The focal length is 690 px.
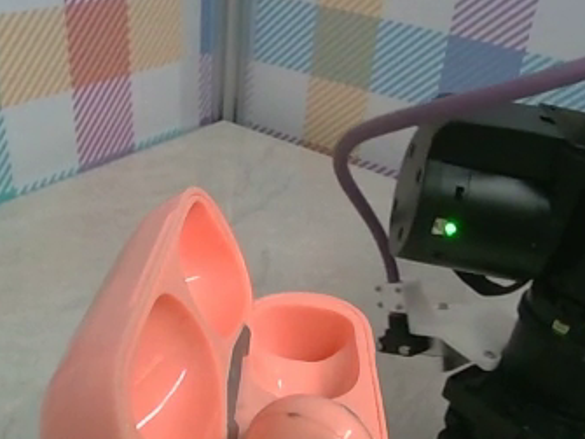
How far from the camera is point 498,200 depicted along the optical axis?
269 mm

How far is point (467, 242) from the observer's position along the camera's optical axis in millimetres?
273

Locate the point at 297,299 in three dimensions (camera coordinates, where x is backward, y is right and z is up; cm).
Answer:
(-11.1, 0.1, -1.3)

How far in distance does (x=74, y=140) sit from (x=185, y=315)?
73.8cm

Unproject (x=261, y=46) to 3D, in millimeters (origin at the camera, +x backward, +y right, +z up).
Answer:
(-928, -42, 228)

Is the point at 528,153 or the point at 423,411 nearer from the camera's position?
the point at 528,153

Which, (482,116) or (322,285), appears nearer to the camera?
(482,116)

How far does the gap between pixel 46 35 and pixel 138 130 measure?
0.592 ft

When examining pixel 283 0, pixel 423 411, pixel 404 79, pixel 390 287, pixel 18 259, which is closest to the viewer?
pixel 390 287

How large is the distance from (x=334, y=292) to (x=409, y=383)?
0.121 meters

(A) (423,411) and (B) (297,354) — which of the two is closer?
(B) (297,354)

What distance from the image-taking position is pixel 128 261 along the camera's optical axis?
3.12 inches

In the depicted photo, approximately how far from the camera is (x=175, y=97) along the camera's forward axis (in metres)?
0.898

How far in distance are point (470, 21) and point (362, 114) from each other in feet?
0.581

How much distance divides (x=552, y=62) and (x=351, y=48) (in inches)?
9.50

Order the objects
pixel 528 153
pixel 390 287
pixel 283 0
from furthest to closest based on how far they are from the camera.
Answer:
pixel 283 0, pixel 390 287, pixel 528 153

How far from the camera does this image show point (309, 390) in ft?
0.317

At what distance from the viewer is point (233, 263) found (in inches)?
4.16

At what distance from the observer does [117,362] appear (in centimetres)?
6.0

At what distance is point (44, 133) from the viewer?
0.738 m

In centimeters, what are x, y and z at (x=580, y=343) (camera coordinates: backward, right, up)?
(-29.1, 12.4, -5.3)

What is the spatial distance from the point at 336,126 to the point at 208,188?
235 mm

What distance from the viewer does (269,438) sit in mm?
68
